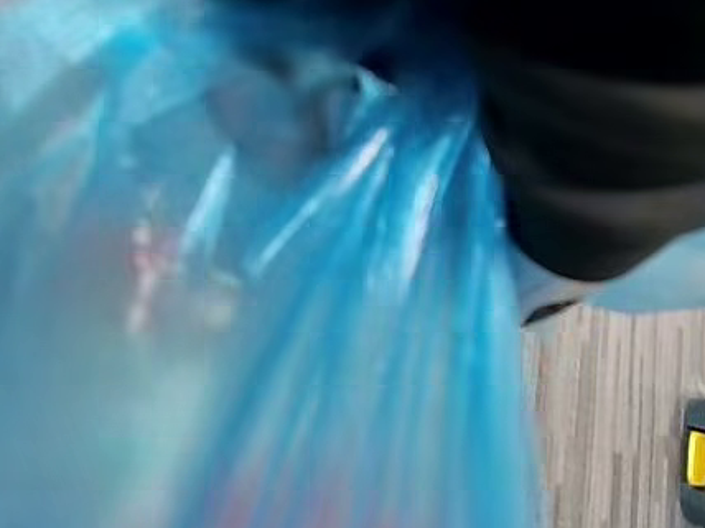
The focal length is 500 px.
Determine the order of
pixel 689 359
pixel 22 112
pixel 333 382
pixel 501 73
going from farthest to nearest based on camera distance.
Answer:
pixel 689 359 → pixel 22 112 → pixel 333 382 → pixel 501 73

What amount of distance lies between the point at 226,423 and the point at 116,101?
63 mm

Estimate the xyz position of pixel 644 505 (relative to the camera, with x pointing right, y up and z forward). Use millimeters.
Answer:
(637, -531, 1000)

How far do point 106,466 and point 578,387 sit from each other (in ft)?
3.451

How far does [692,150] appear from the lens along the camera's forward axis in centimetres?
4.3

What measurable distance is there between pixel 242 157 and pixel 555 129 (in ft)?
0.194

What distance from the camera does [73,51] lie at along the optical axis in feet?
0.351

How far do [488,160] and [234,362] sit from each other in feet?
0.162

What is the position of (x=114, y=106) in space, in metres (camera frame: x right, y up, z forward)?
(-0.043, 0.029, 0.100)

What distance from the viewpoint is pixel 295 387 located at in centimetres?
7.4

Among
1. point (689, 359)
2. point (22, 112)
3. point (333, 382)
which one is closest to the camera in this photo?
point (333, 382)

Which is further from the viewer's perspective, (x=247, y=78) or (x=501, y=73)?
(x=247, y=78)

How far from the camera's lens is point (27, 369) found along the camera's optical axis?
9.1cm

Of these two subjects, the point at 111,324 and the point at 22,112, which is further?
the point at 22,112

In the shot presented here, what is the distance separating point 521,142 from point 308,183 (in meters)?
0.043

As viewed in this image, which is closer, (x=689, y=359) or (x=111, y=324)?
(x=111, y=324)

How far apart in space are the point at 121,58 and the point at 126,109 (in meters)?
0.010

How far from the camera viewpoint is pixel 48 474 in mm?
80

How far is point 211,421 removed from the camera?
0.078 metres

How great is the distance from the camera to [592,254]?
6.3 cm

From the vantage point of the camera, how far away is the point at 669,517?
1023mm

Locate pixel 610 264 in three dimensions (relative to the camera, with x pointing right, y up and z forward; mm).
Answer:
(36, 0, 65)

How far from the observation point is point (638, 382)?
1.029 meters
